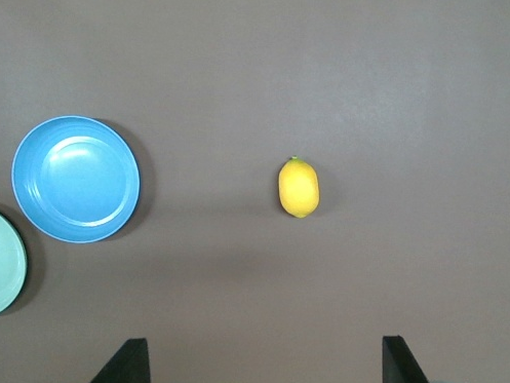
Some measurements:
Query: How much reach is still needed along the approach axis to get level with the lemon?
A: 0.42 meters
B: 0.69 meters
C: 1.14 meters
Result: A
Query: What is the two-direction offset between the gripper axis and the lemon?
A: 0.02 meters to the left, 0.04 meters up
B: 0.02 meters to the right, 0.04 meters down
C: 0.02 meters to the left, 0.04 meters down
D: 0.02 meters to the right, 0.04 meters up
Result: D
